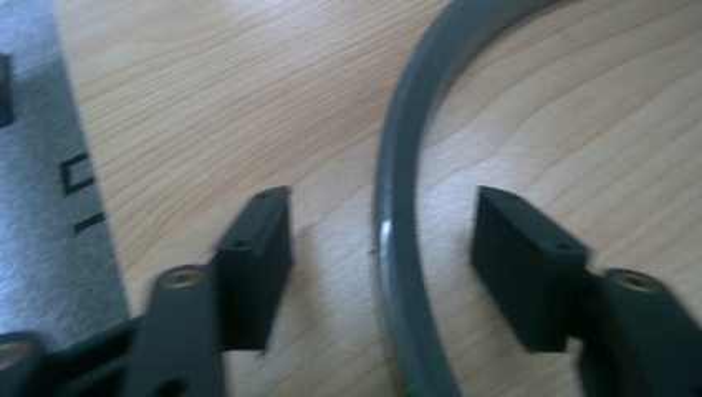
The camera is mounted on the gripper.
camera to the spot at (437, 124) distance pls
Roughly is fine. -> 0.13 m
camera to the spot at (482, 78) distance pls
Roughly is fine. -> 0.14 m
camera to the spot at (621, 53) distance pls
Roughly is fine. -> 0.14 m
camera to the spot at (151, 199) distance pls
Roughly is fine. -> 0.13 m
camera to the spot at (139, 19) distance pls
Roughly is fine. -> 0.17 m
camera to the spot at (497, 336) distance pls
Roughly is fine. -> 0.10 m
